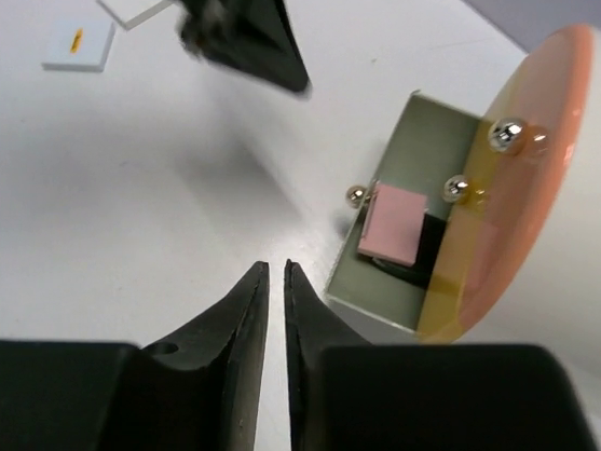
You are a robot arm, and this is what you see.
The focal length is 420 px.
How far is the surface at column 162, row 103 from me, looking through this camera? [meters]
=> 0.508 m
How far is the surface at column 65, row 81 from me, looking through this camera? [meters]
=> 0.519 m
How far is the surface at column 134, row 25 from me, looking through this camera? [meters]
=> 0.554 m
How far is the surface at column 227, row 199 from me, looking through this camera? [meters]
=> 0.460 m
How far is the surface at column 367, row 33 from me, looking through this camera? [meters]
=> 0.551 m
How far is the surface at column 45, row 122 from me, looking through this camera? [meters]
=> 0.496 m
